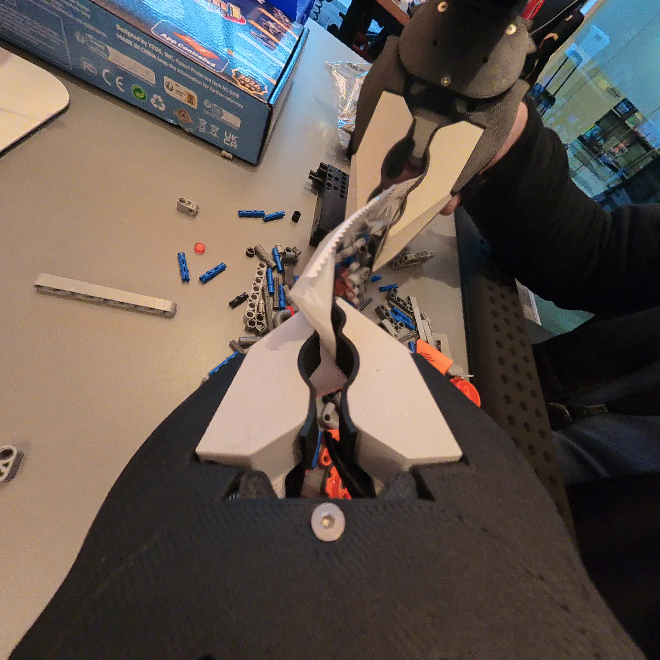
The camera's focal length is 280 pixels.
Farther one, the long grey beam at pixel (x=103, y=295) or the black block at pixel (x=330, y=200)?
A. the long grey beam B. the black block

B

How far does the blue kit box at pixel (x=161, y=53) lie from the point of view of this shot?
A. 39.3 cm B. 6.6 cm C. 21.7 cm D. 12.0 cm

C

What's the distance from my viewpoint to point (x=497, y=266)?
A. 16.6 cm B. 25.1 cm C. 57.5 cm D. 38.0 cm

D

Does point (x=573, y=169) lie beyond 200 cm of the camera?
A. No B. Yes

B

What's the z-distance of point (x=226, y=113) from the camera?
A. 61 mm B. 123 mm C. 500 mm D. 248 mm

D

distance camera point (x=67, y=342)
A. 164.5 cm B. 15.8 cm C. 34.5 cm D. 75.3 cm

B

